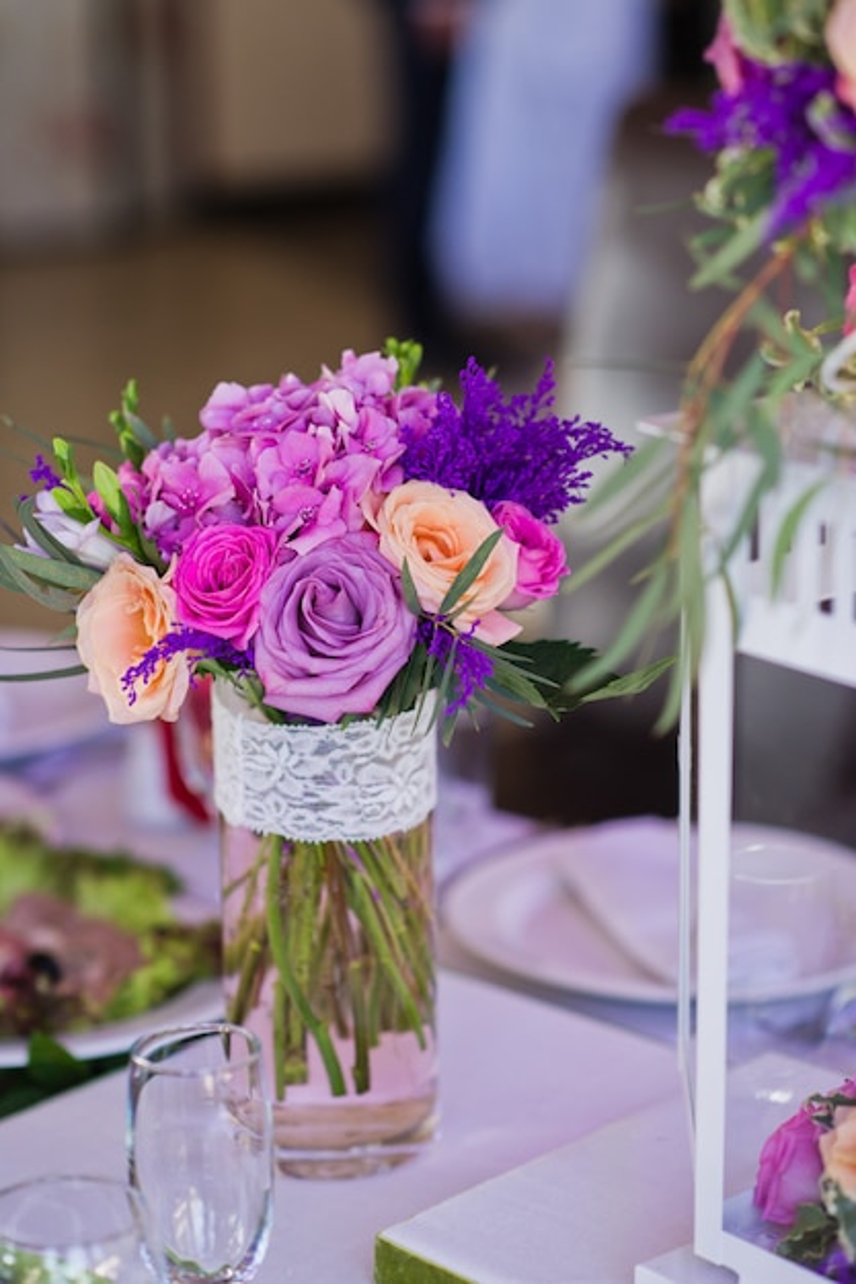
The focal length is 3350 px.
[INFO] the peach rose @ (128, 643) end-to-end length: 0.06m
[INFO] the glass vase @ (331, 928) end-to-end length: 0.19m
[INFO] the glass vase @ (331, 928) span across: 0.09m
[INFO] estimated width of the lace ribbon on vase @ (323, 774): 0.05m
